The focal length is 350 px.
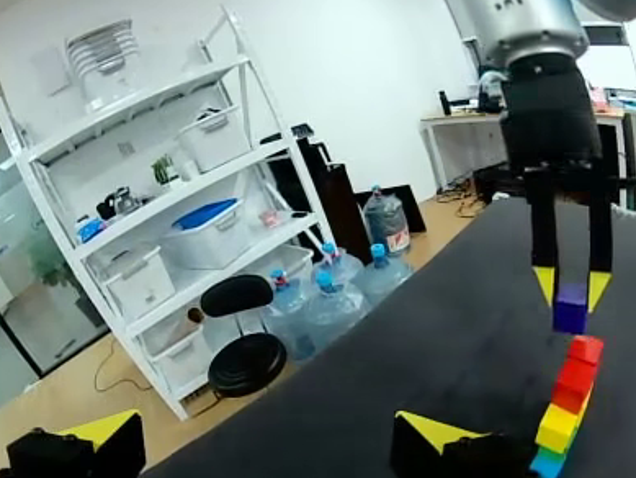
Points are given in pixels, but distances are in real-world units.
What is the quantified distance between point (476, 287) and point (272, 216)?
1408mm

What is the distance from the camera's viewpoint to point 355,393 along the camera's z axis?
16.52 inches

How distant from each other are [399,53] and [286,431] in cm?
290.4

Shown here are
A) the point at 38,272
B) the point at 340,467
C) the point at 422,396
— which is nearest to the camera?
the point at 340,467

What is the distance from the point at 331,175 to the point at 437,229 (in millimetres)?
933

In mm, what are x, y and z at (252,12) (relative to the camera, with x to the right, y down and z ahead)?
(-358, -1527, 1906)

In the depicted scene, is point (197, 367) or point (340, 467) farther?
point (197, 367)

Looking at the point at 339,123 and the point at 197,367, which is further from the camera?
the point at 339,123

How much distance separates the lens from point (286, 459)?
34.9 centimetres

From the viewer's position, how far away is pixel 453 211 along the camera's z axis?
2608 mm

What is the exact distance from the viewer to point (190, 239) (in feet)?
4.847

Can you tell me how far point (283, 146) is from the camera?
1658 mm

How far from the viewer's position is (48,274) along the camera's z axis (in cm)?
239.7

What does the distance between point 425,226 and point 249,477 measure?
239.9cm

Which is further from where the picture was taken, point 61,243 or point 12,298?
point 12,298

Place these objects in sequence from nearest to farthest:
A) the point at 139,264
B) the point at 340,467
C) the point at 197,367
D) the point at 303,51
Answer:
the point at 340,467, the point at 139,264, the point at 197,367, the point at 303,51

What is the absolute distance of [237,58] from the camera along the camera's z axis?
1.443 m

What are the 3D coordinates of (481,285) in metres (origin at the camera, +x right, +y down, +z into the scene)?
(0.282, 0.069, 0.539)

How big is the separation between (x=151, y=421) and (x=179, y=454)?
1481mm

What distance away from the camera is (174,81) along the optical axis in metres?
1.305

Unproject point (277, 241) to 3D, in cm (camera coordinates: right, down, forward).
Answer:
(-20.2, 1.2, 170.3)

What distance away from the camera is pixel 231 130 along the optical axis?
1.465 meters

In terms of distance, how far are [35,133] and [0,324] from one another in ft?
6.990
